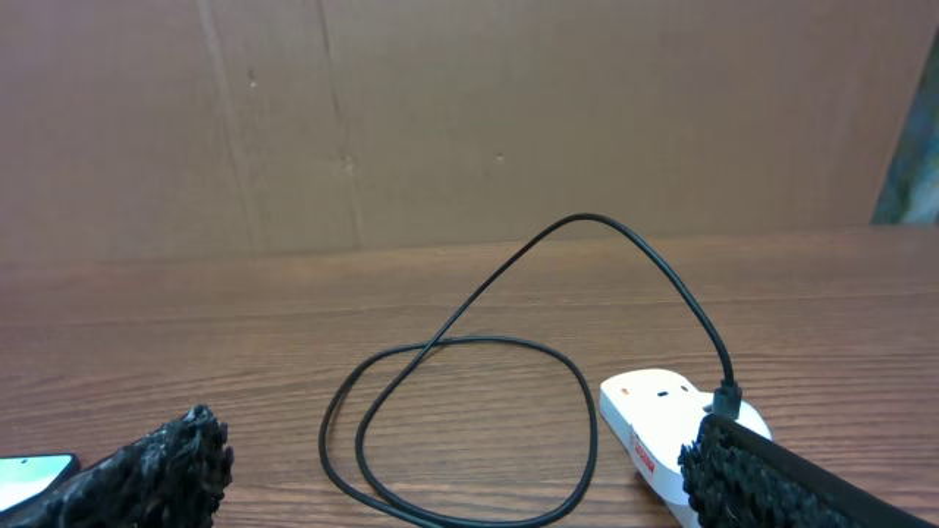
**Question:** From the wrist cam's point of view, where is the phone at <34, 474> relative to the gripper's aim, horizontally and vertically? Reply in plain English.
**Answer:** Move the gripper 0.292 meters left and 0.192 meters down.

**Question:** Is the phone at <34, 474> beyond where the jaws end up after a 0.28 meters advance along their pointing direction? Reply YES or NO.
**Answer:** NO

